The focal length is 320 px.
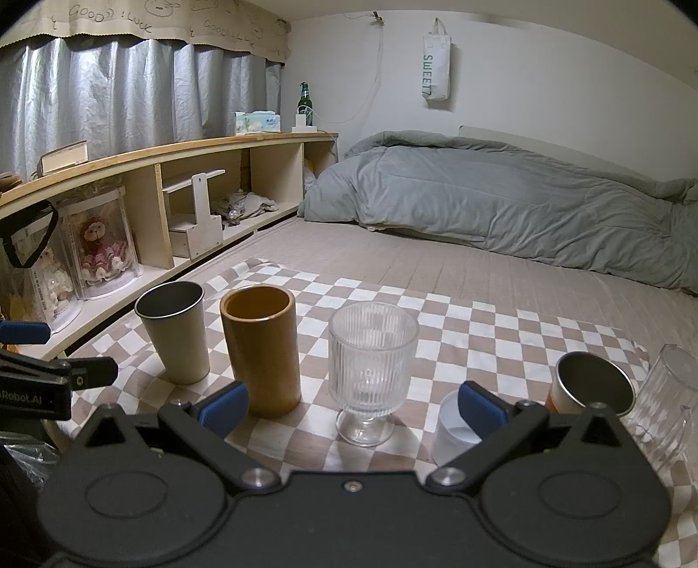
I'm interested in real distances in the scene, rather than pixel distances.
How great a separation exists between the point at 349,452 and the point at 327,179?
3.344ft

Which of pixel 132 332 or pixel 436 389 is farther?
pixel 132 332

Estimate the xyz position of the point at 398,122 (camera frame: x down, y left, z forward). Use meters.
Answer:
(-0.812, -0.188, 1.296)

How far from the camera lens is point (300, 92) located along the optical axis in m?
1.347

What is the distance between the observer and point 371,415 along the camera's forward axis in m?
0.263

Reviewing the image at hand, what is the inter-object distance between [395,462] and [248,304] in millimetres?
209

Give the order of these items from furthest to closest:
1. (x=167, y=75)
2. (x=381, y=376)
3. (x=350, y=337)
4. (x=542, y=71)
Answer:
(x=542, y=71) → (x=167, y=75) → (x=350, y=337) → (x=381, y=376)

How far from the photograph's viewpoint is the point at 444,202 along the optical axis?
1.028 m

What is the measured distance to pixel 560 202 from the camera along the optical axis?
976 millimetres

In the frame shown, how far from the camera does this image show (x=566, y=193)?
99.5 cm

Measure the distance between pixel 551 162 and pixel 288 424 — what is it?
4.527ft

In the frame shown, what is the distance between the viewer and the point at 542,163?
1089mm

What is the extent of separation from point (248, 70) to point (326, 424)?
1426 mm

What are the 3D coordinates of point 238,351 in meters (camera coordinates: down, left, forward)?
(0.043, 0.105, 0.276)

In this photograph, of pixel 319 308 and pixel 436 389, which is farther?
pixel 319 308

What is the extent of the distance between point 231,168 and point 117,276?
0.731 metres

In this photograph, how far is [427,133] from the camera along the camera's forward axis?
1222 mm

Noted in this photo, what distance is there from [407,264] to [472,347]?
19.00 inches

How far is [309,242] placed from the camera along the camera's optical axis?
958mm

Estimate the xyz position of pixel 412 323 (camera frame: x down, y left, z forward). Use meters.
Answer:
(0.016, -0.046, 0.261)

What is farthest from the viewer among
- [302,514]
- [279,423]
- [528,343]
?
[528,343]

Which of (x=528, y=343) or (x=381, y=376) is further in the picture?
(x=528, y=343)

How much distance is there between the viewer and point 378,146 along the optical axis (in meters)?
1.255
